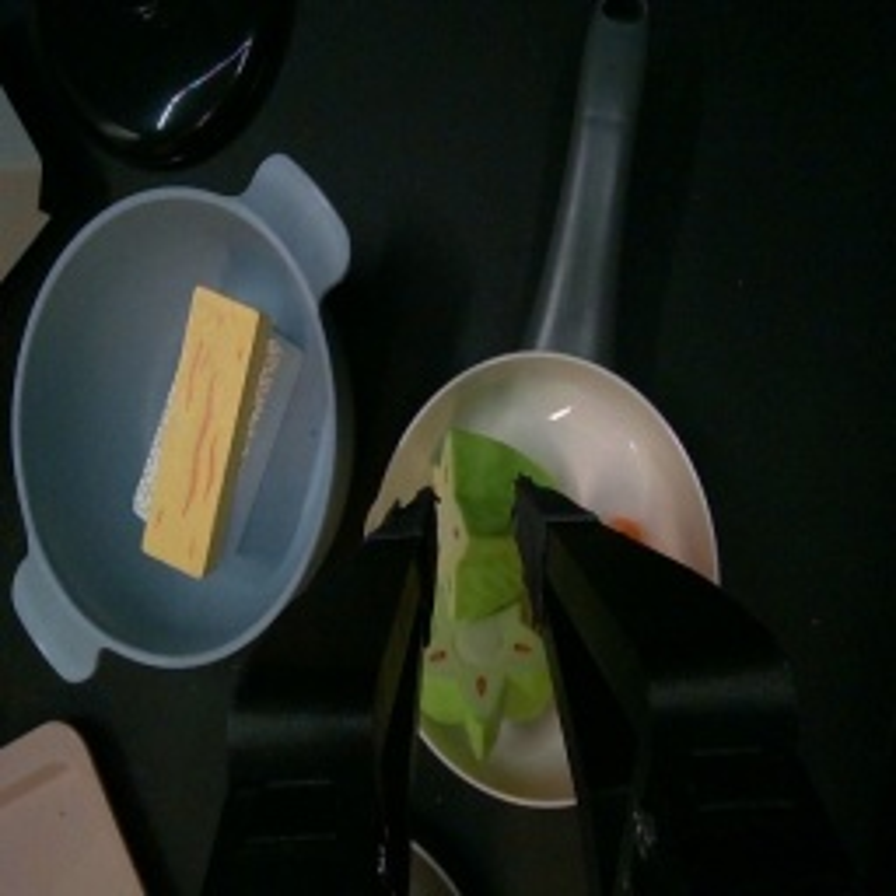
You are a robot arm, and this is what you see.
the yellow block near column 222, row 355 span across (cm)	2.8
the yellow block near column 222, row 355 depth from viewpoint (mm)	181
